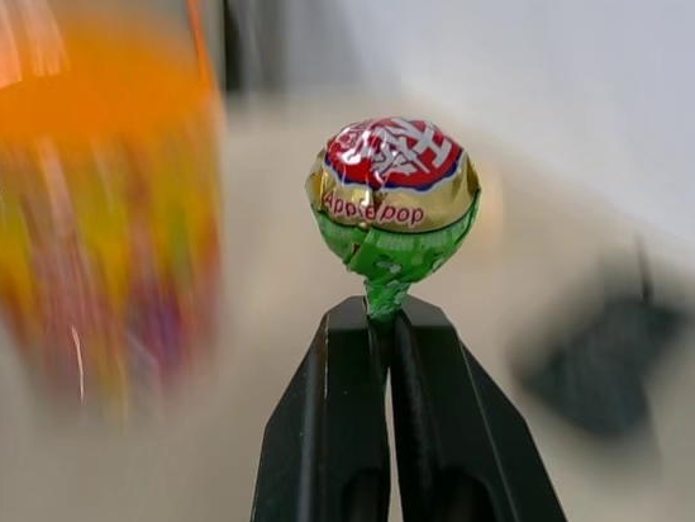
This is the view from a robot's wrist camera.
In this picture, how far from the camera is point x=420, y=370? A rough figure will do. 7 cm.
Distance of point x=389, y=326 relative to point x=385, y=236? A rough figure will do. 2 cm.
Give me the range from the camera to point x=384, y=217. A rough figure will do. 8 cm.
